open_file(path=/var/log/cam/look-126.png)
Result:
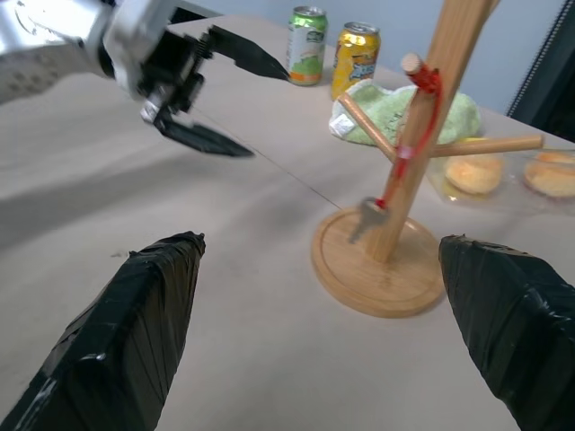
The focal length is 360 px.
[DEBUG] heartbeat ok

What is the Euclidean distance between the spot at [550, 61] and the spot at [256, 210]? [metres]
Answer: 0.641 metres.
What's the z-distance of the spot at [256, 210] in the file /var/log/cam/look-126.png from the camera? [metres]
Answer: 0.369 metres.
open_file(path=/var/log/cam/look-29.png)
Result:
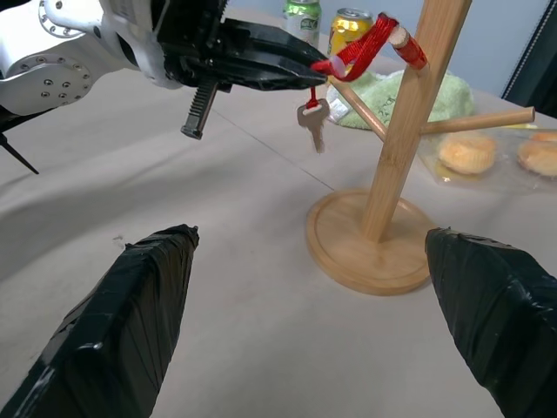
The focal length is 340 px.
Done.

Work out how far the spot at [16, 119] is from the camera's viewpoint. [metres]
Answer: 0.266 metres.
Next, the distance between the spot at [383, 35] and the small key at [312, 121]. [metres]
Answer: 0.068 metres.
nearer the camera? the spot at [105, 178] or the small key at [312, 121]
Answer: The small key at [312, 121].
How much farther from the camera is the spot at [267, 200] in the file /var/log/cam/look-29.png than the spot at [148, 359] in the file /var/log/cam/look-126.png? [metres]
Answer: 0.291 metres.
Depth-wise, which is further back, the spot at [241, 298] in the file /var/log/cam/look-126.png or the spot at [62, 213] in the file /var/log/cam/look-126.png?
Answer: The spot at [62, 213] in the file /var/log/cam/look-126.png.
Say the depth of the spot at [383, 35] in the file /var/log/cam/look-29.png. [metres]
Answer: 0.160 metres.
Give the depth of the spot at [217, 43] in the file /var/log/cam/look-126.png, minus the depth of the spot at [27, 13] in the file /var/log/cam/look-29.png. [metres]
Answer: 0.049 metres.
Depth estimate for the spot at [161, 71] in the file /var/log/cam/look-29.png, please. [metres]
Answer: 0.220 metres.
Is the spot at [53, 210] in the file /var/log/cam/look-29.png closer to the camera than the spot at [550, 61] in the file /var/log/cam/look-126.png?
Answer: Yep.
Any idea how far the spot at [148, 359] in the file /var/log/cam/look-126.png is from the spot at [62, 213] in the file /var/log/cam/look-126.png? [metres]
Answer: 0.340 metres.
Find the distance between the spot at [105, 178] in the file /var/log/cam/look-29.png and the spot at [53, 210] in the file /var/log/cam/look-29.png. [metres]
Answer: 0.061 metres.
